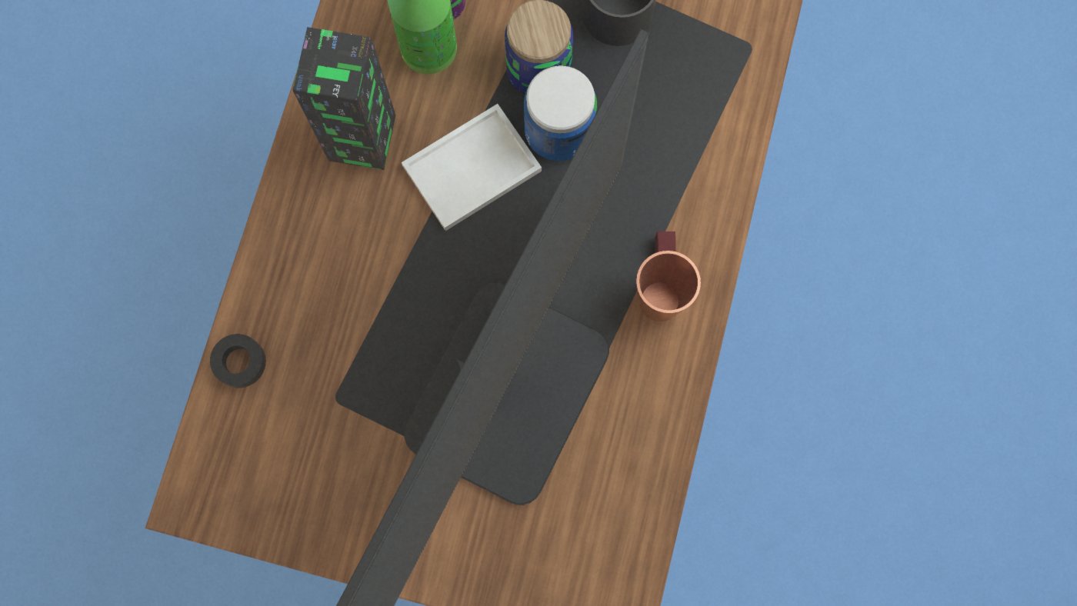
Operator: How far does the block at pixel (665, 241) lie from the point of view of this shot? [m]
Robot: approx. 1.38 metres
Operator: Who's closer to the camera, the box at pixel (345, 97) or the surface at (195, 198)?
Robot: the box at pixel (345, 97)
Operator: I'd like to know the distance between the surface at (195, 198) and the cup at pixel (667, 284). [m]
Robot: approx. 1.14 metres
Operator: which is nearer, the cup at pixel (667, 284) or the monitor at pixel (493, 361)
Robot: the monitor
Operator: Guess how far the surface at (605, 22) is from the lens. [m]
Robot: approx. 1.41 metres
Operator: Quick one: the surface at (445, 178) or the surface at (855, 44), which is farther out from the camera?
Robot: the surface at (855, 44)
